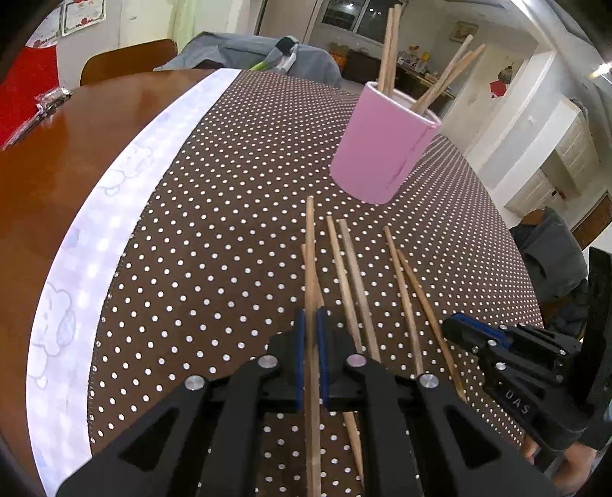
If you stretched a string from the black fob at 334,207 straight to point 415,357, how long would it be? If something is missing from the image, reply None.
None
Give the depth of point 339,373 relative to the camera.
Roughly 0.077 metres.
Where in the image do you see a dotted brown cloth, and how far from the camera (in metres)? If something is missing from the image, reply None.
214,237, 0.163 metres
